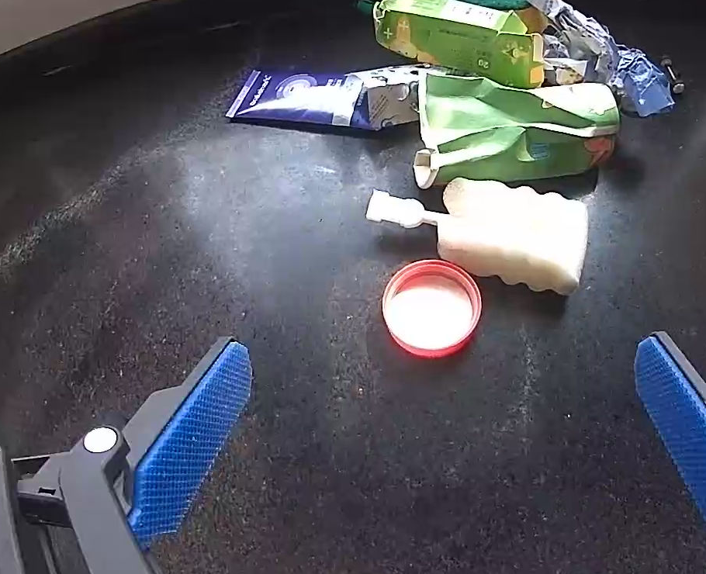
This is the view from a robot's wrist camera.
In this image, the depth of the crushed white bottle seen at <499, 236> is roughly 24 cm.
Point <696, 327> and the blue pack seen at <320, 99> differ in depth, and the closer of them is point <696, 327>.
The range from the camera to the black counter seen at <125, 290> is 29 cm.
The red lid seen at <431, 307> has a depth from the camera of 25 cm.
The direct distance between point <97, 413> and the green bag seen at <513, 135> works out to 30 cm.
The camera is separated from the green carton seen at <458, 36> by 28 cm.
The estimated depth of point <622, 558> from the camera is 19 cm.
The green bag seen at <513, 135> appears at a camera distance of 25 cm.
